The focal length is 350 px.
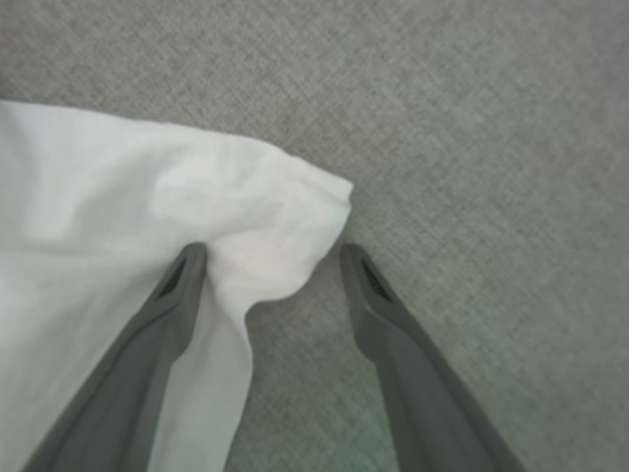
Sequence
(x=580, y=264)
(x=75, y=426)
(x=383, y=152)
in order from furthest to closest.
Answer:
(x=580, y=264) > (x=383, y=152) > (x=75, y=426)

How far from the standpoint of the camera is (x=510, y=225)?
10.5 centimetres

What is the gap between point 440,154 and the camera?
9.8cm

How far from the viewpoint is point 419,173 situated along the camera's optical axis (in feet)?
0.316

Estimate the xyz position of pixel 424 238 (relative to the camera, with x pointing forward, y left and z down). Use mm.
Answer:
(99, -30, 1)

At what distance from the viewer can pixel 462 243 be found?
0.334 ft

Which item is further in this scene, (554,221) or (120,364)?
(554,221)

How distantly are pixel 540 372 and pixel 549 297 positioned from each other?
24mm

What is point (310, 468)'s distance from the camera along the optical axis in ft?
0.328

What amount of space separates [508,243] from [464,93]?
0.044 meters

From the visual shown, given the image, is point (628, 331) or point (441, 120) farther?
point (628, 331)

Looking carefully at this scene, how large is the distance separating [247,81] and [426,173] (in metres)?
0.053

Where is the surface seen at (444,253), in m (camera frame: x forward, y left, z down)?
(0.101, -0.035, 0.005)

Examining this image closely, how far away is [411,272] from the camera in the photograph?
0.099m

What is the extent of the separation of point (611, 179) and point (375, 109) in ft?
0.262

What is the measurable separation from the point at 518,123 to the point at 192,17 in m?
0.094

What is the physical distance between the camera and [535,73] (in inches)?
4.09

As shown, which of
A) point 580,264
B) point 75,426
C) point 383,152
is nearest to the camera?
point 75,426

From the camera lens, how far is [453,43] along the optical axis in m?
0.096

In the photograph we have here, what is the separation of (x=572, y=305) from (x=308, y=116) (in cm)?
9.9

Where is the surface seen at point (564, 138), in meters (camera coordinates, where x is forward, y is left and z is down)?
(0.108, -0.073, -0.029)

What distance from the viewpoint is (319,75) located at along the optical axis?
87mm
